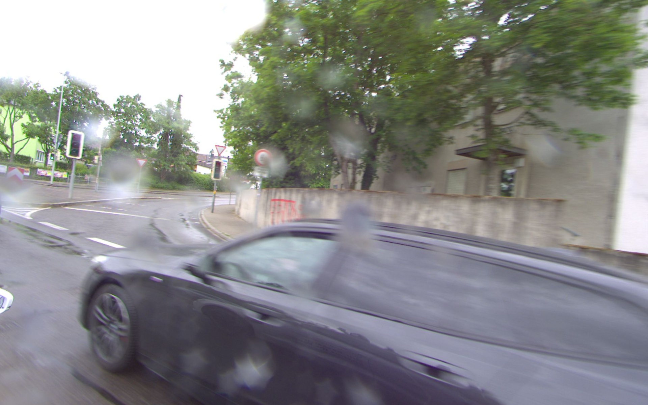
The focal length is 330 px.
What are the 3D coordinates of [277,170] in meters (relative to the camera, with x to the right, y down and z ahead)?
(-2.89, -2.35, 20.02)

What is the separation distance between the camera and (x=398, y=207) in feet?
29.6

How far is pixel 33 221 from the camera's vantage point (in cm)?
1034

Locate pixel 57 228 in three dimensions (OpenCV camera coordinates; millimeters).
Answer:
(-7701, 465, 9554)

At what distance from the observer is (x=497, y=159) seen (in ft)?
31.1

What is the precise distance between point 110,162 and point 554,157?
56.2 metres

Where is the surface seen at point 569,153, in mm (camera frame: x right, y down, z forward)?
(7795, -1782, 10628)

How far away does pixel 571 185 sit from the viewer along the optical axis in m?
10.4

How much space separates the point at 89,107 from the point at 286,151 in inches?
1629

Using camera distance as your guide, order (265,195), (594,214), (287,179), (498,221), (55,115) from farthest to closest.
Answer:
(55,115) → (287,179) → (265,195) → (594,214) → (498,221)

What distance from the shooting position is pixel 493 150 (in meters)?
9.46

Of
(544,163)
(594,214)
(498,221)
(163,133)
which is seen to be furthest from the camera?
(163,133)

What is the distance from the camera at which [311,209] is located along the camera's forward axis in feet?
38.3

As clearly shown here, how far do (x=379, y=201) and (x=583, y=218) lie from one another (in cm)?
626

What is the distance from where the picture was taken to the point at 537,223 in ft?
22.2

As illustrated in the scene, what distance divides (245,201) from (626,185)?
16.9 meters

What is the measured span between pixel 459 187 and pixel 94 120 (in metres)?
51.5

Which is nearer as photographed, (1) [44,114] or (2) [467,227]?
(2) [467,227]

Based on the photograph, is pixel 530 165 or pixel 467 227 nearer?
pixel 467 227

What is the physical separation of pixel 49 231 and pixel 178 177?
182 ft

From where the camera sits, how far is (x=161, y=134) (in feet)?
183

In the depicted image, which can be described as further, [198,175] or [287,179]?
[198,175]

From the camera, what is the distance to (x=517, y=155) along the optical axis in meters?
12.2
